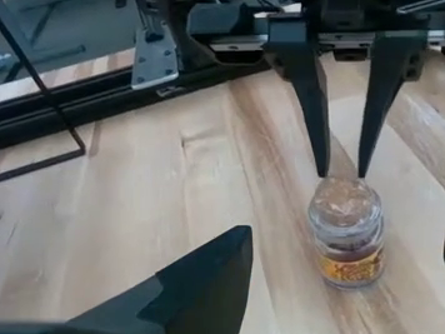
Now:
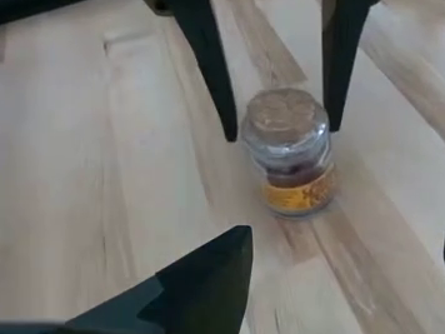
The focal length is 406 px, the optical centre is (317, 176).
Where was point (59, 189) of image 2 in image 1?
[137, 279]
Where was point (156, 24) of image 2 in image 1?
[228, 123]
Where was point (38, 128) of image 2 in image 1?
[122, 218]
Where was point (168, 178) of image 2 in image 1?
hidden
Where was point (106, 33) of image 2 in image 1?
[184, 131]
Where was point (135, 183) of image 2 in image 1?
hidden
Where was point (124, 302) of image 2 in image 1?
on the gripper
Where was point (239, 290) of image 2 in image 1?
on the gripper
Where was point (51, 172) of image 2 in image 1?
[132, 261]
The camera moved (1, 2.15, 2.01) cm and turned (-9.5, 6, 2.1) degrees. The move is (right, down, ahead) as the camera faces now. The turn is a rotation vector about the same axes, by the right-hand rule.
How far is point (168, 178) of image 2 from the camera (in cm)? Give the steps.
In image 1: hidden, so can't triangulate
Estimated depth ~ 23.7 cm
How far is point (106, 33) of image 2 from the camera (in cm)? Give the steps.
In image 1: (184, 131)
Lens distortion: small
Corrected for the turn = (184, 131) rotated by (9.5, -6, -2.1) degrees = (127, 64)
Parallax in y = 64 - 33 = 31 px
Pixels from centre = 64 - 176 = -112 px
Depth = (focal length * move down - pixels from centre * move ahead) / parallax = (406 * 2.15 - (-112) * 2.01) / 31 = (872.9 - (-225.12)) / 31 = 1098.02 / 31 = 35.4 cm
